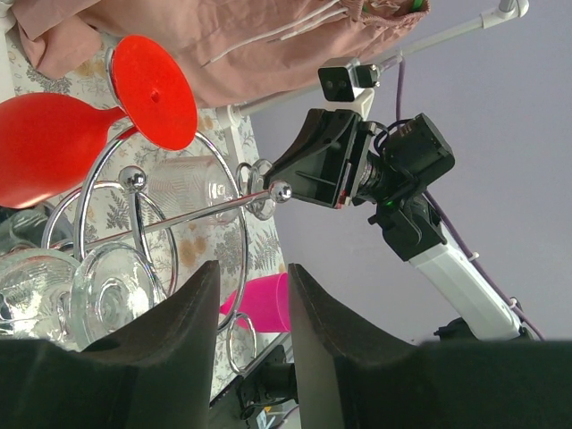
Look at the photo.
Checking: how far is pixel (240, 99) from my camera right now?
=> 70.6 centimeters.
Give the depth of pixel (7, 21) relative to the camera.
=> 38.0 centimeters.
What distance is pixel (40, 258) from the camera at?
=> 16.3 centimeters.
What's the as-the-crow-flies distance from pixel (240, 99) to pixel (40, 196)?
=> 48.0 centimeters.
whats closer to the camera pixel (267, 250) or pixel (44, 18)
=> Pixel (44, 18).
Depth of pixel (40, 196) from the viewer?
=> 28.0 centimeters.
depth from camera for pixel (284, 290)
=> 53.8 centimeters.
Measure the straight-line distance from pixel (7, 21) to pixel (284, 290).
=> 45.0 centimeters.
